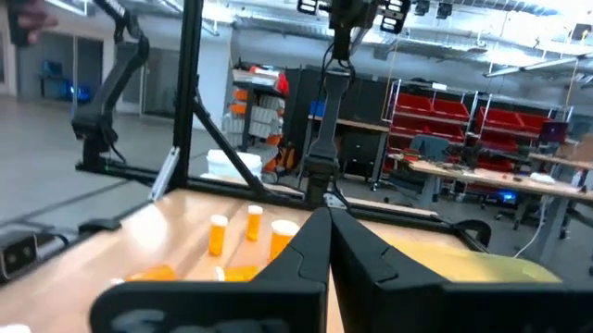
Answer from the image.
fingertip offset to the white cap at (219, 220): left 0.14 m, down 0.19 m, forward 0.32 m
